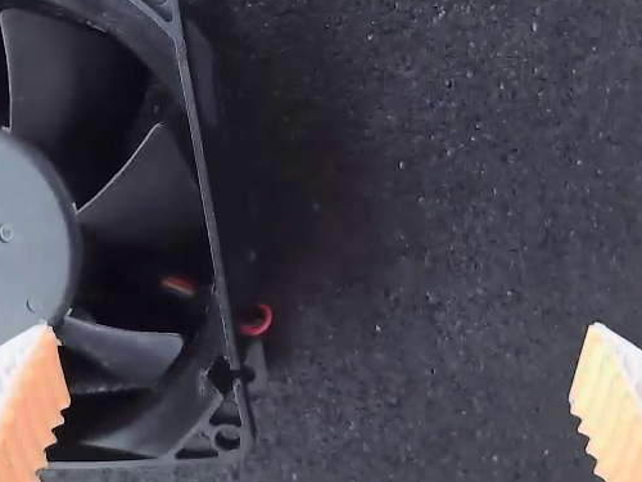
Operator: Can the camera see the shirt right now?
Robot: nope
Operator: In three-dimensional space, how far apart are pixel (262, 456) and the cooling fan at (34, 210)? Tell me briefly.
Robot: Measured in 3D, the distance from pixel (262, 456) to the cooling fan at (34, 210) is 8.4 cm.
